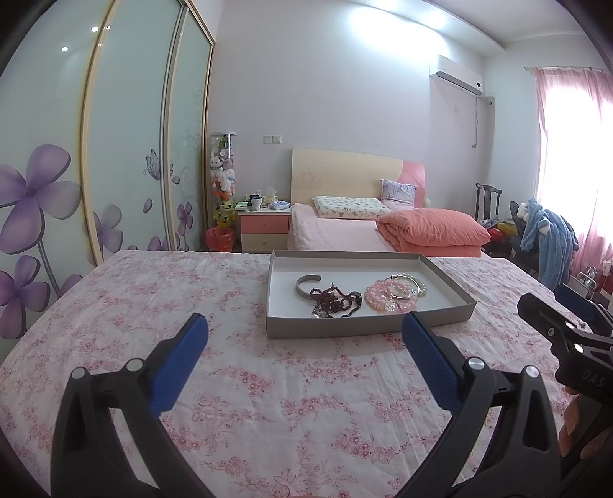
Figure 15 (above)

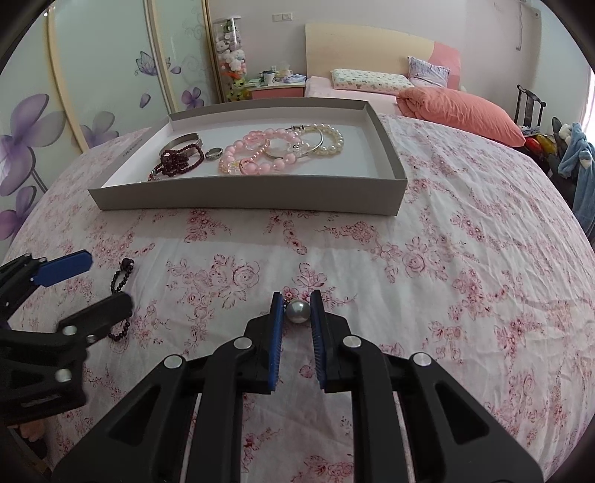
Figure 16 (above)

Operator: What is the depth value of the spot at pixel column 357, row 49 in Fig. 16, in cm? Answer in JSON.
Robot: {"result_cm": 142}
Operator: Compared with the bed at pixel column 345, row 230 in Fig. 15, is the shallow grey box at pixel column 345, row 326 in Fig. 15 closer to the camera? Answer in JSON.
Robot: {"result": true}
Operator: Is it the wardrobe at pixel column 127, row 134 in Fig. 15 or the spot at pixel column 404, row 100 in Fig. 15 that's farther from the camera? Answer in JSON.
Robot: {"result": "spot at pixel column 404, row 100 in Fig. 15"}
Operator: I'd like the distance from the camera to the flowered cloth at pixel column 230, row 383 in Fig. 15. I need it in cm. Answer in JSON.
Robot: {"result_cm": 21}
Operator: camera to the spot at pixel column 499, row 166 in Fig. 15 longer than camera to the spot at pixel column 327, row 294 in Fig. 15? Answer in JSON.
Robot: {"result": true}
